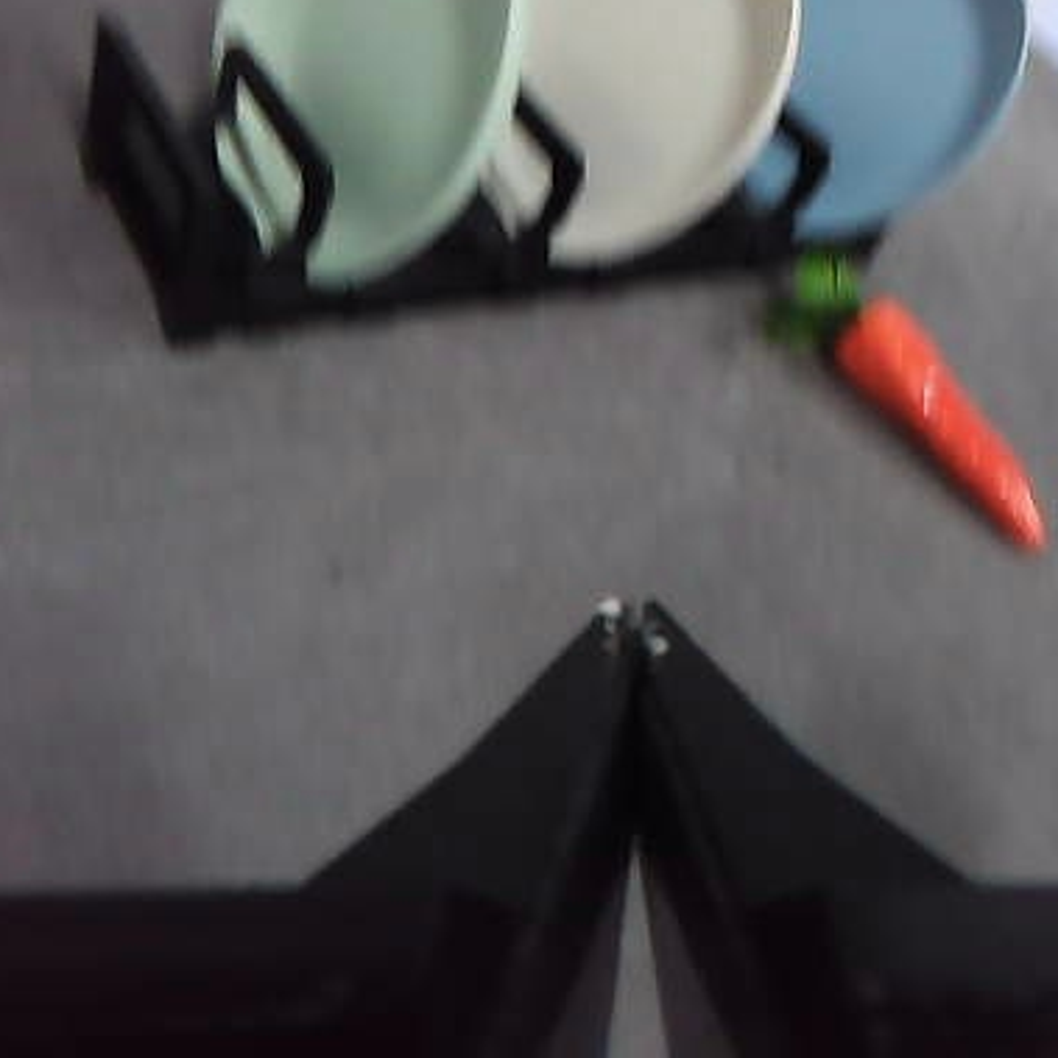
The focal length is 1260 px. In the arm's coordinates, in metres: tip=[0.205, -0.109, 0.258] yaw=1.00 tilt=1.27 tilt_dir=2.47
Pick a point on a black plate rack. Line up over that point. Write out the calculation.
Black plate rack: pixel (177, 194)
Going straight down, the gripper lands: below the image
Gap right in the image ≈ -0.124 m
Gap up in the image ≈ 0.360 m
Image right, in the arm's axes = (cos(yaw), sin(yaw)) = (cos(1.00), sin(1.00)) = (0.540, 0.841)
Image up, in the arm's axes = (-sin(yaw), cos(yaw)) = (-0.841, 0.540)
Move = gap right · image right + gap up · image up = -0.124 · (0.540, 0.841) + 0.360 · (-0.841, 0.540) = (-0.370, 0.090) m
New position = tip + move = (0.205, -0.109) + (-0.370, 0.090) = (-0.165, -0.019) m
Length of the move = √((-0.370)² + 0.090²) = 0.381 m
Lined up to begin with (within 0.02 m)? 0.381 ≥ 0.02, so no
